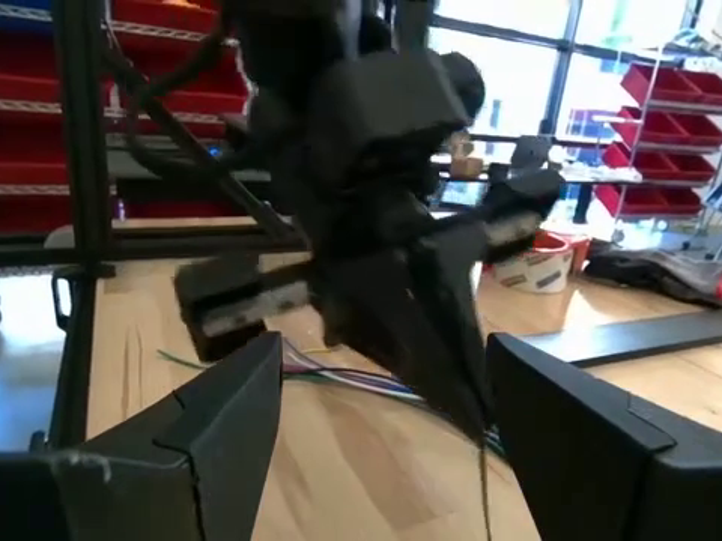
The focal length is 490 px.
- spatial distance point [291, 474] to point [405, 122] (cm): 20.3
- point [291, 474] distance from viewpoint (cm): 27.2
- larger camera distance point [115, 317] or point [405, 122]: point [115, 317]
- point [325, 295]–point [27, 469] distance (cm): 16.8
- distance between point [321, 196] and point [115, 317] (cm): 30.4
- measured depth of point [321, 196] (cm): 21.4
